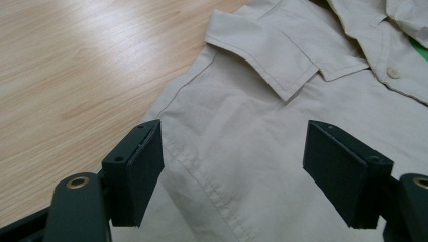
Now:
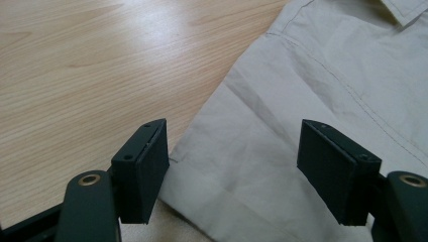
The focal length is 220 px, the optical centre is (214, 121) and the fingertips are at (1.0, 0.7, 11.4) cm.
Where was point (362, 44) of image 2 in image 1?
[246, 124]
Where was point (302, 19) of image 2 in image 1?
[176, 106]
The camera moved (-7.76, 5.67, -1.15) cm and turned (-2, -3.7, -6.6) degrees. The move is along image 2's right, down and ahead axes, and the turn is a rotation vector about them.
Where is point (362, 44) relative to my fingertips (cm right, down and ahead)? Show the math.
Match in image 1: (246, 124)
Lens distortion: small
With the camera's turn undone = (246, 124) rotated by (2, 3.7, 6.6) degrees = (261, 121)
Disparity in x = 261 - 362 = -101 px
Pixels from centre = 261 - 214 = 47 px
Depth = (focal length · move right - pixels from centre · move ahead) / disparity = (220 · (-7.76) - 47 · (-1.15)) / (-101) = (-1707.2 - (-54.05)) / (-101) = -1653.15 / (-101) = 16.4 cm
Right of the camera ≈ 11.2 cm
Down from the camera ≈ -5.8 cm
From the fingertips = (right, down, depth) - fingertips = (11.2, -5.8, 16.4) - (1.0, 0.7, 11.4) = (10.2, -6.5, 5.0) cm
Between the fingers? no
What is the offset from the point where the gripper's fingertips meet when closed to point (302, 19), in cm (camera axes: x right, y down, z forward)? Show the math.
Match in image 1: (176, 106)
Lens distortion: small
With the camera's turn undone = (176, 106) rotated by (2, 3.7, 6.6) degrees = (193, 95)
Disparity in x = 193 - 302 = -109 px
Pixels from centre = 193 - 214 = -21 px
Depth = (focal length · move right - pixels from centre · move ahead) / disparity = (220 · (-7.76) - (-21) · (-1.15)) / (-109) = (-1707.2 - 24.15) / (-109) = -1731.35 / (-109) = 15.9 cm
Right of the camera = (x - centre x) · depth / focal length = (302 - 214) · 15.9 / 220 = 6.4 cm
Down from the camera = (y - centre y) · depth / focal length = (19 - 121) · 15.9 / 220 = -7.4 cm
From the fingertips = (right, down, depth) - fingertips = (6.4, -7.4, 15.9) - (1.0, 0.7, 11.4) = (5.4, -8.1, 4.5) cm
Between the fingers? no
